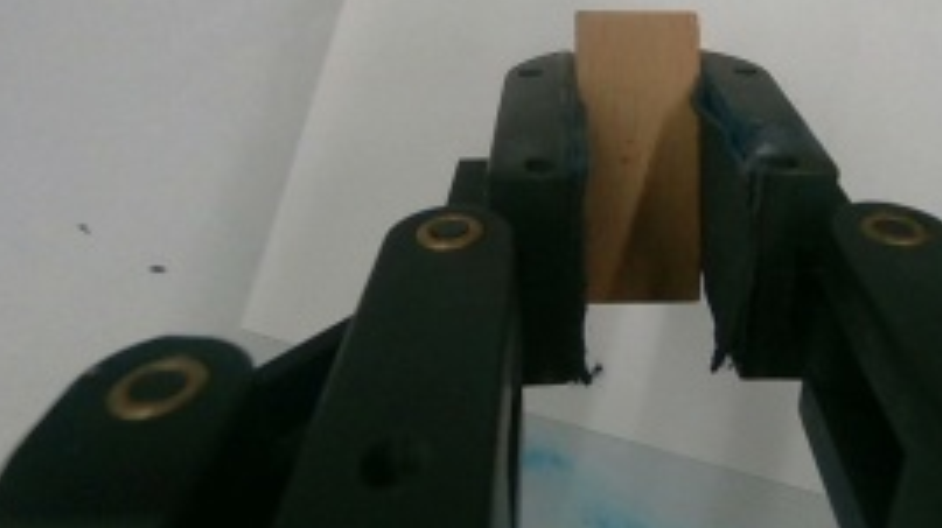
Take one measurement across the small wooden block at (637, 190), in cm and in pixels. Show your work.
Physical size ≈ 4.0 cm
Edges: (637, 12), (637, 298)
Size in the image = 298 - 12 = 286 px
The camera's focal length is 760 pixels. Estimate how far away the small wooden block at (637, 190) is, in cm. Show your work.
Depth = focal length × physical size / size in the image = 760 × 4.0 / 286 = 10.6 cm
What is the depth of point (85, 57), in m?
0.160
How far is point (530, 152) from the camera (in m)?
0.086
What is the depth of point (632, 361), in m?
0.143
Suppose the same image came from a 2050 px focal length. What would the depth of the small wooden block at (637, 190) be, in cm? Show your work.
Depth = focal length × physical size / size in the image = 2050 × 4.0 / 286 = 28.7 cm
